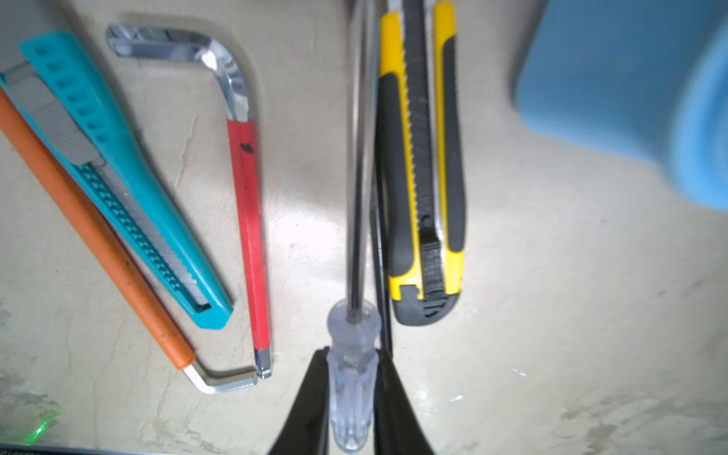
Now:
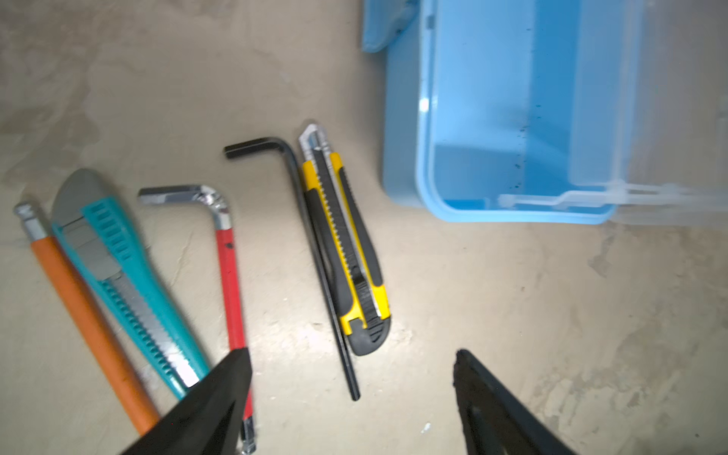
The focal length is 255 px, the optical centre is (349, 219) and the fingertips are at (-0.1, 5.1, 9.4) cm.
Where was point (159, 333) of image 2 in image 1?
[161, 244]
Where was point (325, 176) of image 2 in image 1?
[417, 51]
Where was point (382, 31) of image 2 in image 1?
out of view
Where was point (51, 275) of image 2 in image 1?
[15, 143]
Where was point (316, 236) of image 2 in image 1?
[379, 158]
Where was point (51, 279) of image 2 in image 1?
[17, 149]
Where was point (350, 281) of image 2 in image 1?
[416, 236]
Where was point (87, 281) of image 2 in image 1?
[61, 162]
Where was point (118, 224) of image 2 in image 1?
[83, 84]
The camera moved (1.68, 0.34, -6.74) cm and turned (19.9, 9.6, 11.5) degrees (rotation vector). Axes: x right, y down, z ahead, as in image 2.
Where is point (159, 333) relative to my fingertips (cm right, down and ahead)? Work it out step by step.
In image 1: (161, 244)
Lens distortion: small
With the camera's turn undone = (161, 244) rotated by (-19.9, -9.6, -11.5) degrees = (71, 411)
Parallax in x = 71 - 159 = -88 px
Pixels from centre = 71 - 349 = -278 px
Depth = (focal length * move right - pixels from centre * move ahead) / parallax = (255 * 1.68 - (-278) * (-6.74)) / (-88) = (428.4 - 1873.72) / (-88) = -1445.32 / (-88) = 16.4 cm
Right of the camera: about -12.2 cm
Down from the camera: about 6.9 cm
Offset = (right, down, depth) - fingertips = (-12.2, 6.9, 16.4) - (-0.1, 5.1, 9.4) = (-12.1, 1.8, 7.0) cm
Would closing now pinch that exact spot? no
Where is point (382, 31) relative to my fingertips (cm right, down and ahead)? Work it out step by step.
In image 1: out of view, so can't triangulate
Depth: about 17.4 cm
Right of the camera: about 2.3 cm
Down from the camera: about -12.0 cm
Offset = (right, down, depth) - fingertips = (2.3, -12.0, 17.4) - (-0.1, 5.1, 9.4) = (2.4, -17.1, 8.0) cm
Would closing now pinch that exact spot? no
